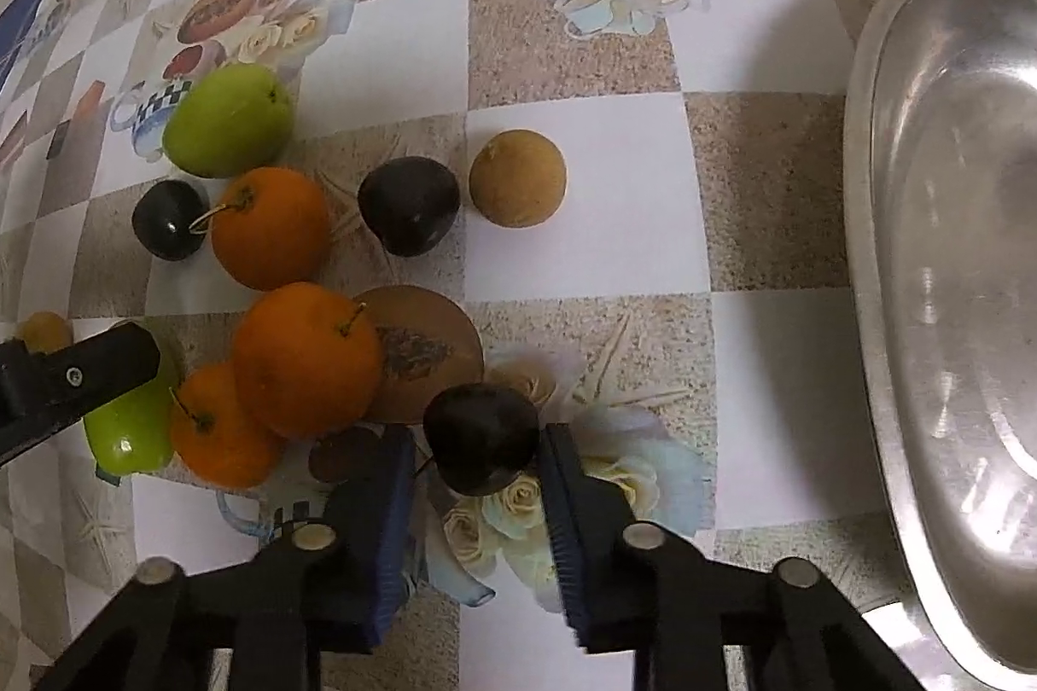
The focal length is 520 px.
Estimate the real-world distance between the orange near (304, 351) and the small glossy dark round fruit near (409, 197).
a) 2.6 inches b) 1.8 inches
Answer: b
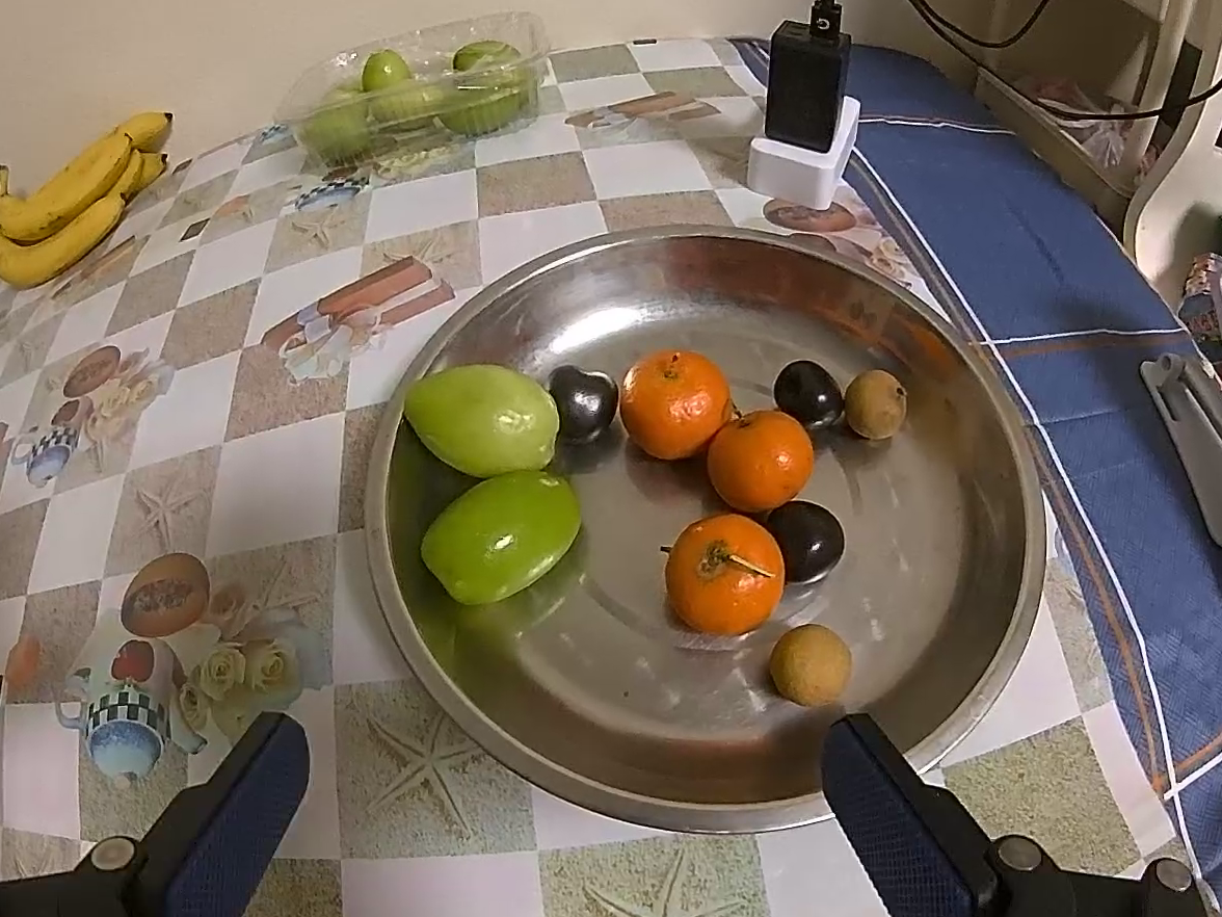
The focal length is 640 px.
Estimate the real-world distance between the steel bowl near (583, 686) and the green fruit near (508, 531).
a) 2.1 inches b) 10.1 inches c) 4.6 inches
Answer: a
